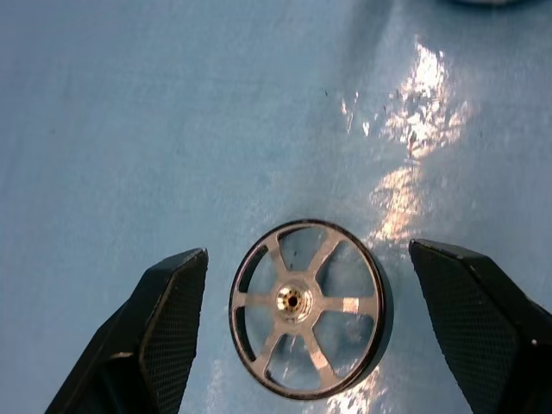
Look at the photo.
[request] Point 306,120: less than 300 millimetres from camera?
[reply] yes
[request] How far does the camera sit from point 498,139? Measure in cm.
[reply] 15.6 centimetres
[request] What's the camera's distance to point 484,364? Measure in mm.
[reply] 70 millimetres
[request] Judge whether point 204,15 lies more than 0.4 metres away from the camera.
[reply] no
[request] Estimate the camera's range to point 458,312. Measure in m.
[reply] 0.079 metres
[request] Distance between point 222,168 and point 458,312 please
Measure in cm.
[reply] 15.2 centimetres
